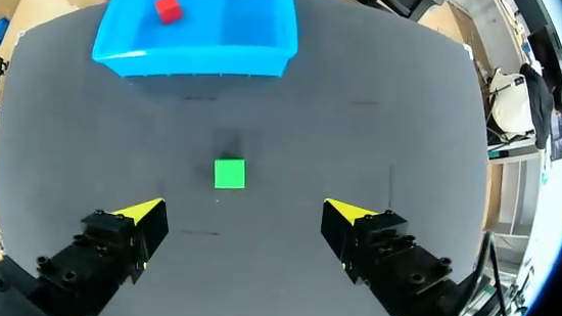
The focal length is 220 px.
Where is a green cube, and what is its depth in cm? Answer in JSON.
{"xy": [229, 173], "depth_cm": 21.1}
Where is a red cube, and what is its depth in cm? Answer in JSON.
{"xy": [169, 9], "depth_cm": 23.9}
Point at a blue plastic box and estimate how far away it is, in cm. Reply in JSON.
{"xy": [194, 59], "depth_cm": 21.0}
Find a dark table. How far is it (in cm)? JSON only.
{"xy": [400, 125], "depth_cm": 26.0}
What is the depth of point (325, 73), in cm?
26.6
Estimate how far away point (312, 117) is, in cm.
25.5
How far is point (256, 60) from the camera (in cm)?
21.4
